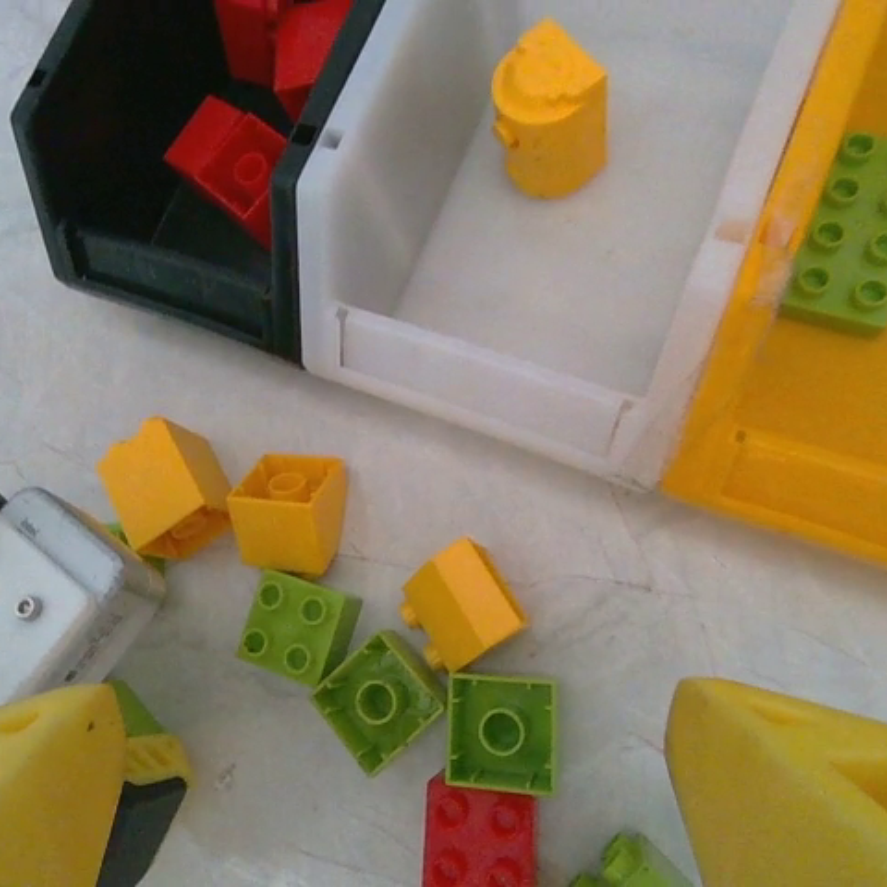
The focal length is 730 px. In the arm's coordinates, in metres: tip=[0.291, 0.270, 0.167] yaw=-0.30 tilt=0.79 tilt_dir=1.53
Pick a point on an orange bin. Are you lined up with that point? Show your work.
Orange bin: at (834, 462)
Going straight down, the gripper lands at: (507, 690)
Offset right in the picture ≈ 0.088 m
Offset up in the picture ≈ 0.053 m
Picture right, in the arm's axes = (cos(yaw), sin(yaw)) = (cos(-0.30), sin(-0.30)) = (0.955, -0.296)
Picture up, in the arm's axes = (-sin(yaw), cos(yaw)) = (0.296, 0.955)
Move = offset right × picture right + offset up × picture up = 0.088 × (0.955, -0.296) + 0.053 × (0.296, 0.955) = (0.100, 0.025) m
New position = tip + move = (0.291, 0.270) + (0.100, 0.025) = (0.391, 0.295) m
Distance to move = √(0.100² + 0.025²) = 0.103 m
Lined up (within 0.02 m)? 0.103 ≥ 0.02, so no
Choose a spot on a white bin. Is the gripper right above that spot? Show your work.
White bin: at (485, 359)
Going straight down, the gripper lands at: (507, 690)
Offset right in the picture ≈ 0.002 m
Offset up in the picture ≈ 0.094 m
Picture right, in the arm's axes = (cos(yaw), sin(yaw)) = (cos(-0.30), sin(-0.30)) = (0.955, -0.296)
Picture up, in the arm's axes = (-sin(yaw), cos(yaw)) = (0.296, 0.955)
Move = offset right × picture right + offset up × picture up = 0.002 × (0.955, -0.296) + 0.094 × (0.296, 0.955) = (0.030, 0.089) m
New position = tip + move = (0.291, 0.270) + (0.030, 0.089) = (0.321, 0.359) m
Distance to move = √(0.030² + 0.089²) = 0.094 m
Lined up (within 0.02 m)? 0.094 ≥ 0.02, so no
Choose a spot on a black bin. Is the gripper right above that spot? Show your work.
Black bin: at (170, 259)
Going straight down, the gripper lands at: (507, 690)
Offset right in the picture ≈ -0.107 m
Offset up in the picture ≈ 0.148 m
Picture right, in the arm's axes = (cos(yaw), sin(yaw)) = (cos(-0.30), sin(-0.30)) = (0.955, -0.296)
Picture up, in the arm's axes = (-sin(yaw), cos(yaw)) = (0.296, 0.955)
Move = offset right × picture right + offset up × picture up = -0.107 × (0.955, -0.296) + 0.148 × (0.296, 0.955) = (-0.058, 0.173) m
New position = tip + move = (0.291, 0.270) + (-0.058, 0.173) = (0.233, 0.443) m
Distance to move = √((-0.058)² + 0.173²) = 0.182 m
Lined up (within 0.02 m)? 0.182 ≥ 0.02, so no
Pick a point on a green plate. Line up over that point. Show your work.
Green plate: at (862, 231)
Going straight down, the gripper lands at: (507, 690)
Offset right in the picture ≈ 0.119 m
Offset up in the picture ≈ 0.134 m
Picture right, in the arm's axes = (cos(yaw), sin(yaw)) = (cos(-0.30), sin(-0.30)) = (0.955, -0.296)
Picture up, in the arm's axes = (-sin(yaw), cos(yaw)) = (0.296, 0.955)
Move = offset right × picture right + offset up × picture up = 0.119 × (0.955, -0.296) + 0.134 × (0.296, 0.955) = (0.153, 0.093) m
New position = tip + move = (0.291, 0.270) + (0.153, 0.093) = (0.444, 0.363) m
Distance to move = √(0.153² + 0.093²) = 0.179 m
Already lined up (within 0.02 m)? 0.179 ≥ 0.02, so no
